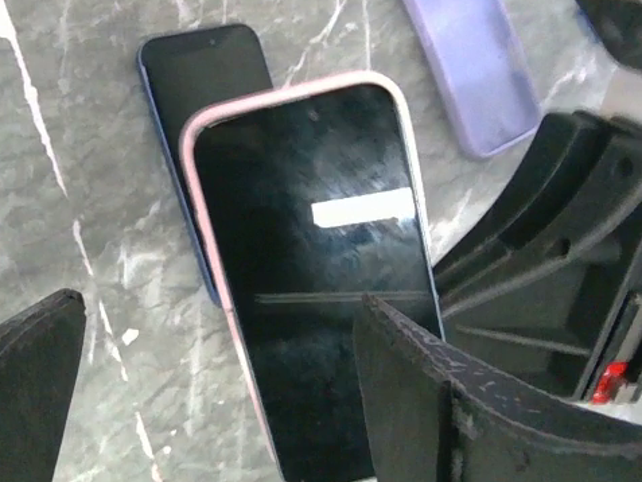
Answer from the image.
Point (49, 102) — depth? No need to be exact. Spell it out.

Twenty-seven centimetres.

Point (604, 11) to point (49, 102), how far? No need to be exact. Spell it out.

Twenty-four centimetres.

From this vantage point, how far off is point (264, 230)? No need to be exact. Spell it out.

Twenty centimetres.

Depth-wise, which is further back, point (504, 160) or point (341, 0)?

Point (504, 160).

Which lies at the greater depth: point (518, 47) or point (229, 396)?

Point (518, 47).

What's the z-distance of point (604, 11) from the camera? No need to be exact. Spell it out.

Twenty-two centimetres.

